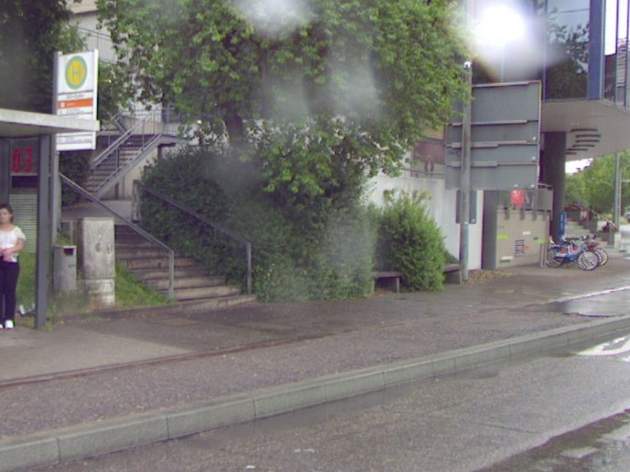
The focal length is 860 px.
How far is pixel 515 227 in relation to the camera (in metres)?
30.6

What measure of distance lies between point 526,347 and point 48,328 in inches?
234

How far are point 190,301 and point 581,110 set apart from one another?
20.6m

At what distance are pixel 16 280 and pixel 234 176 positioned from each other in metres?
5.36

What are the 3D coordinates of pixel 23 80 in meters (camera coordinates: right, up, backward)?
(-6.86, 3.56, -19.50)

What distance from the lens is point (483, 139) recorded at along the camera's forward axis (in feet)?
81.8

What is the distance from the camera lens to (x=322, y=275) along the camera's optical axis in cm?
1632

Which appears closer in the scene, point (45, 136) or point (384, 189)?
point (45, 136)

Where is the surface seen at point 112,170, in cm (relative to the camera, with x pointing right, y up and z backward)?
(-728, 227, -3026)

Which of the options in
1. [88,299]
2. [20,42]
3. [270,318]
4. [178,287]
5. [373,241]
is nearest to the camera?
[88,299]

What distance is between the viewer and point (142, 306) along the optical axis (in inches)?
490

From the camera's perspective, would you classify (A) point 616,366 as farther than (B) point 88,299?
No

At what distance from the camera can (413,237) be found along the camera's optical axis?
20.4 metres

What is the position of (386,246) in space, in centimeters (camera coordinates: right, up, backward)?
(157, -22, -2064)

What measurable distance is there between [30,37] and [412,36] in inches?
382

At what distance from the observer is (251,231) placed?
15442 mm

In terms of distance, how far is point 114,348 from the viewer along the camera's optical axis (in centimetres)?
930

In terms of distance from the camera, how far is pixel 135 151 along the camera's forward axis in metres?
26.9

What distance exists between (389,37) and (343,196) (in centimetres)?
369

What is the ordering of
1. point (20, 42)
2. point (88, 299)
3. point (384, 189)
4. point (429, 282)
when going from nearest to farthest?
point (88, 299), point (20, 42), point (429, 282), point (384, 189)

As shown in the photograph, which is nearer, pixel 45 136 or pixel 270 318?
pixel 45 136

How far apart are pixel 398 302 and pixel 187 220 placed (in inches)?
162

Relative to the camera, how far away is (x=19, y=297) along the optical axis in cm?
1172
